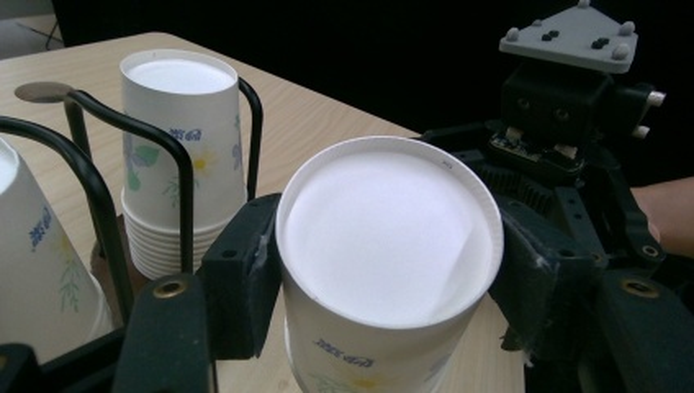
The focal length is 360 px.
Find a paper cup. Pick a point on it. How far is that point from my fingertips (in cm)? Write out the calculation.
Where the fingertips would meet: pixel (379, 216), depth ≈ 11.2 cm
Paper cup: pixel (385, 271), depth ≈ 7.9 cm
Ahead = object depth − fingertip depth = 7.9 − 11.2 = -3.3 cm
Right of the fingertips ≈ -0.2 cm
Down from the fingertips ≈ 1.0 cm
Straight-line distance = √(ahead² + right² + down²) = √((-3.3)² + (-0.2)² + 1.0²) = 3.5 cm
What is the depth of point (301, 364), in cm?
9.6
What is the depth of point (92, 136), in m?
0.33
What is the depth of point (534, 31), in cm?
16.9
